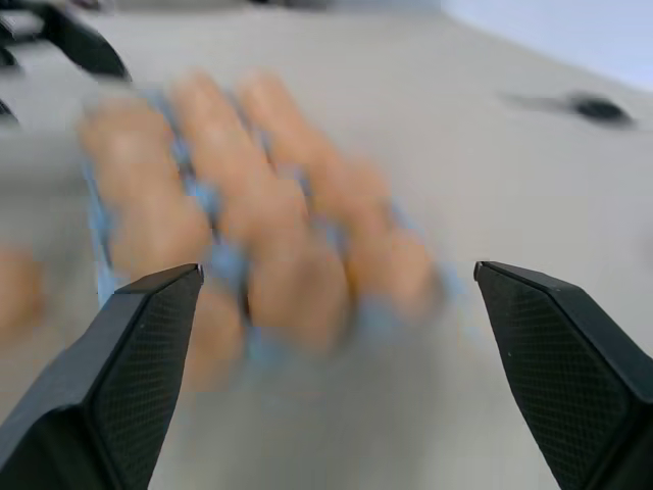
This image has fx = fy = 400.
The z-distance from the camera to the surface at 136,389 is 6.5 cm.
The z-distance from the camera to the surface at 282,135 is 24.9 cm.
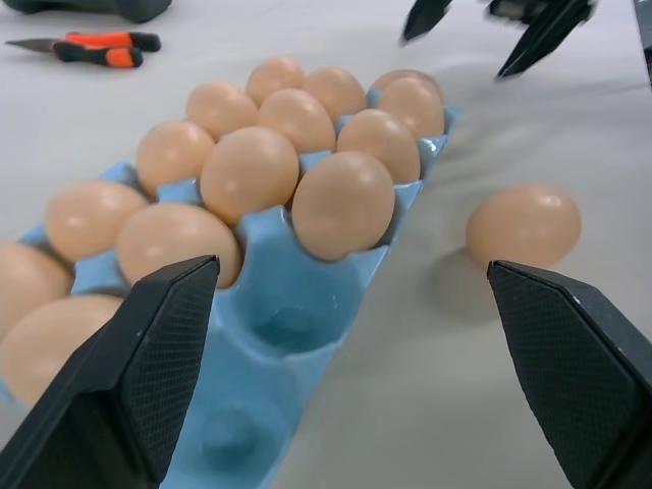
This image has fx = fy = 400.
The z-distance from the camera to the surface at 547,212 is 15.2 cm.
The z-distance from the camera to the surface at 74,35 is 33.5 cm.
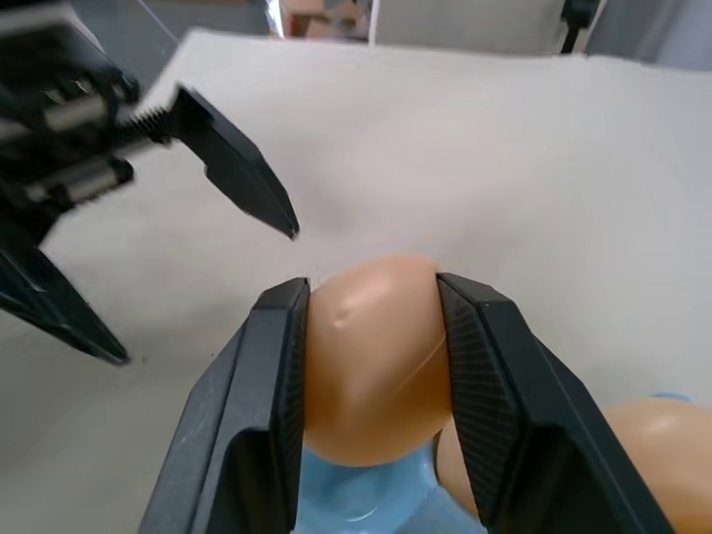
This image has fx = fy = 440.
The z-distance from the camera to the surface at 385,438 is 8.4 cm.
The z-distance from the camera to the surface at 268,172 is 15.9 cm.
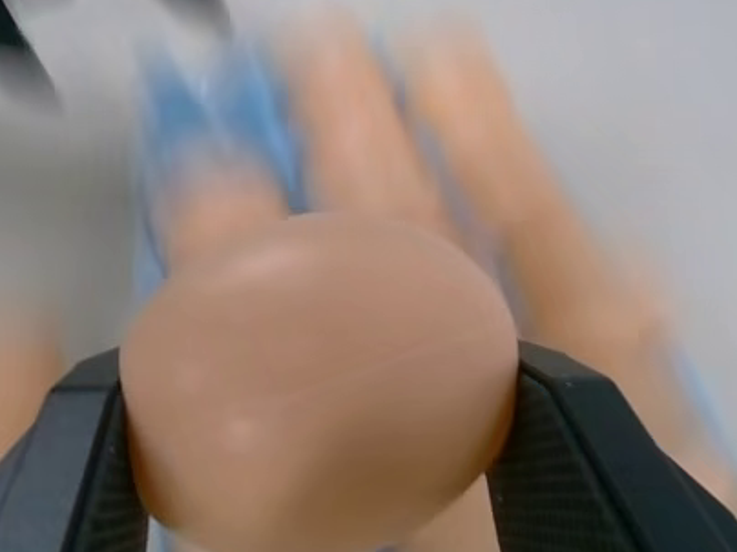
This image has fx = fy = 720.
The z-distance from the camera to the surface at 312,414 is 7.3 cm.
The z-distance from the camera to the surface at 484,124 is 28.0 cm.
